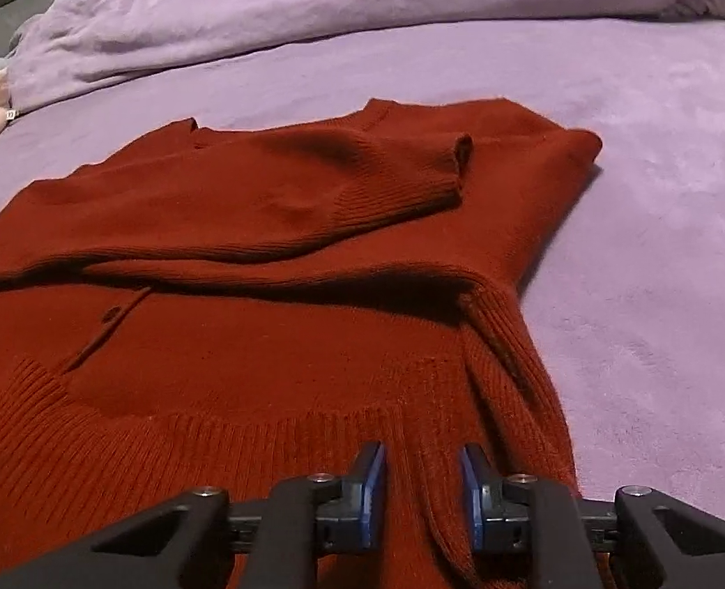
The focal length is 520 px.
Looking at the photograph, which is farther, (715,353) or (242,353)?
(242,353)

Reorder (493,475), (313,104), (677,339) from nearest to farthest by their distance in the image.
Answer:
(493,475), (677,339), (313,104)

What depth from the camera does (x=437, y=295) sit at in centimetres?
21.5

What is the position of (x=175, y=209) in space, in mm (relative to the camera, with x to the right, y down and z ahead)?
(-122, -56, 318)

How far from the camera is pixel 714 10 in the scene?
1.979ft

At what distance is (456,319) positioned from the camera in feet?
0.673

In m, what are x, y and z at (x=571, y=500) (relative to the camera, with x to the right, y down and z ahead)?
(0.037, 0.037, 0.082)

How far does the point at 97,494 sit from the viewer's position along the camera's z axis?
13.3 cm

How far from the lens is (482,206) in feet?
0.835

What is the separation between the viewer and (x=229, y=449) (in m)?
0.156

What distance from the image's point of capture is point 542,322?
204 mm

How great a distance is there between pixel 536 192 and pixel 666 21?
0.594 metres

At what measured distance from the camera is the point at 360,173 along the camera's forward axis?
1.006 feet

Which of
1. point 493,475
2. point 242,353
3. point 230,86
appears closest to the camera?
point 493,475

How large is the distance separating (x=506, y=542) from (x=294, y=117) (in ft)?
1.402

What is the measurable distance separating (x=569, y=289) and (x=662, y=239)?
0.219 ft

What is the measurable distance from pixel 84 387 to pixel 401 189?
7.61 inches

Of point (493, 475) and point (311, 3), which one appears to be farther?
point (311, 3)

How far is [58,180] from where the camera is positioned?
38.8 centimetres

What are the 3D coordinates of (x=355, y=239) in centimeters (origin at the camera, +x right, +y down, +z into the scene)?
(-0.4, -2.9, 26.9)

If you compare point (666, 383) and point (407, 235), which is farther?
point (407, 235)

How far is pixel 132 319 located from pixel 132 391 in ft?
0.181

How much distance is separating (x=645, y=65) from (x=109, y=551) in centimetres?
55.2
